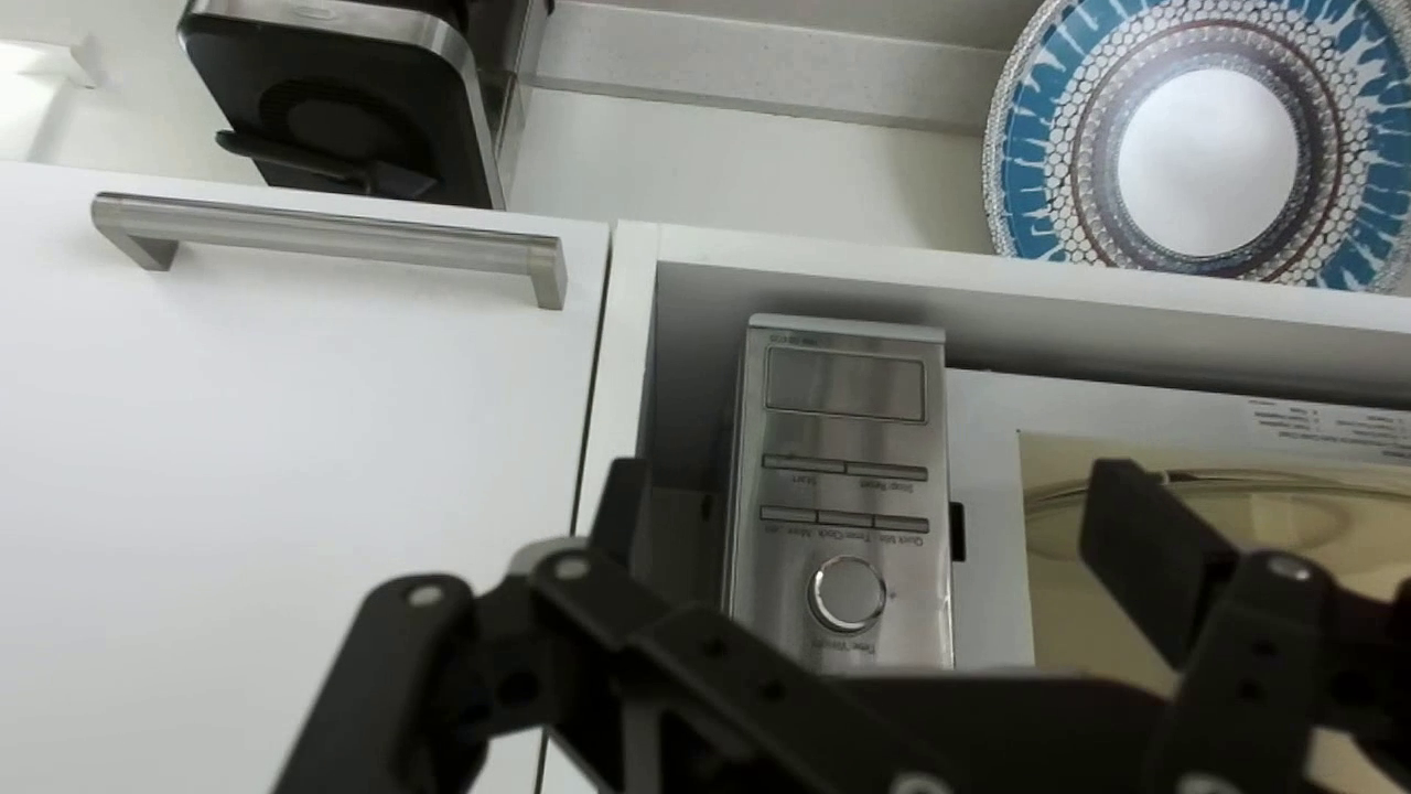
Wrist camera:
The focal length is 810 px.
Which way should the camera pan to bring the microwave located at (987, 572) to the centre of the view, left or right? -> Right
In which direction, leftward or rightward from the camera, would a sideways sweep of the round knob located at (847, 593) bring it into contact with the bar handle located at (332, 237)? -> Leftward
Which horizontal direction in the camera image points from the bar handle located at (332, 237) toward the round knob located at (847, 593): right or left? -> Right
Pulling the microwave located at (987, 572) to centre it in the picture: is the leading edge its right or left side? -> Left
